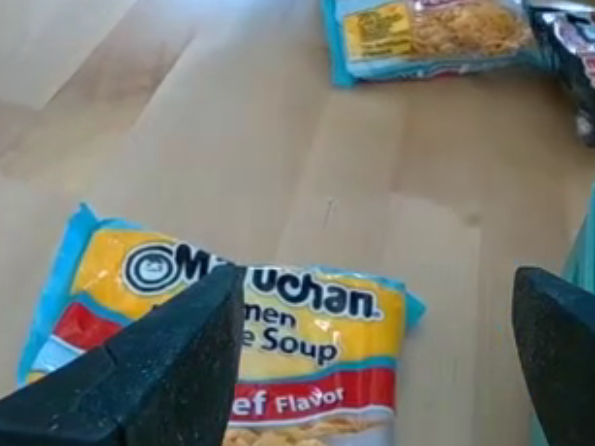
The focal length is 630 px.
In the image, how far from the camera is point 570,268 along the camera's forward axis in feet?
0.78

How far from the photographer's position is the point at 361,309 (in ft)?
0.81

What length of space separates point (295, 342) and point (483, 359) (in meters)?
0.09

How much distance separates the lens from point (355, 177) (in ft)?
1.09

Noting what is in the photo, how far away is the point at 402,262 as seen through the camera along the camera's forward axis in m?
0.30

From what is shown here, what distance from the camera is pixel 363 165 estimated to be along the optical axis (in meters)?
0.34

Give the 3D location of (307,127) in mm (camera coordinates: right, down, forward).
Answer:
(6, -54, 352)

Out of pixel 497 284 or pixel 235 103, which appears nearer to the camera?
pixel 497 284

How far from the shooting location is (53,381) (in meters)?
0.07

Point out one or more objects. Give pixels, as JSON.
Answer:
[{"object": "yellow-and-red packet", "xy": [245, 359]}]

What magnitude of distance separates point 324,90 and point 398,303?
0.557ft

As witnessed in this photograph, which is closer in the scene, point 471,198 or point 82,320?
point 82,320

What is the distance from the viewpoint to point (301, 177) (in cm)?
32.6

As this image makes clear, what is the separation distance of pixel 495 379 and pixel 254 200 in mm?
137

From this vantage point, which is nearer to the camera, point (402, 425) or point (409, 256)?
point (402, 425)

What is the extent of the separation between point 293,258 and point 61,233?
0.10 meters

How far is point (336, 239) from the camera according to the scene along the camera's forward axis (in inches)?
11.91

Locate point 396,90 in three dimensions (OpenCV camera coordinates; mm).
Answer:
(62, -83, 386)
